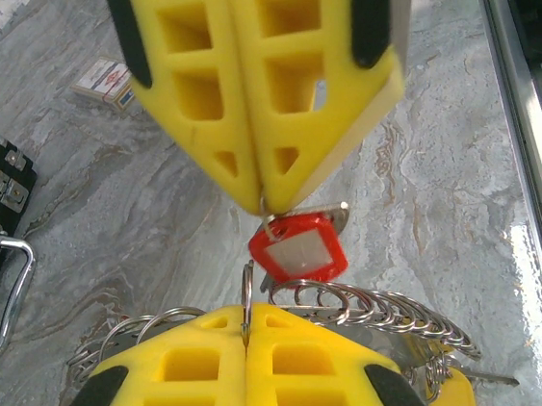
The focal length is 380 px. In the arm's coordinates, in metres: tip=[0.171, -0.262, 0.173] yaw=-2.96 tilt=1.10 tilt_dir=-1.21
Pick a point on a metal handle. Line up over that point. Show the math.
Metal handle: at (15, 299)
Where the gripper would land: (333, 400)
Gap right in the image ~ -0.249 m
Gap up in the image ~ 0.077 m
Image right, in the arm's axes = (cos(yaw), sin(yaw)) = (cos(-2.96), sin(-2.96)) = (-0.984, -0.181)
Image up, in the arm's axes = (-sin(yaw), cos(yaw)) = (0.181, -0.984)
Move = gap right * image right + gap up * image up = -0.249 * (-0.984, -0.181) + 0.077 * (0.181, -0.984) = (0.259, -0.031) m
Target = tip + move = (0.171, -0.262) + (0.259, -0.031) = (0.430, -0.293) m
Length of the move = sqrt(0.259**2 + (-0.031)**2) = 0.261 m
Lined up already (within 0.02 m)? 0.261 >= 0.02, so no
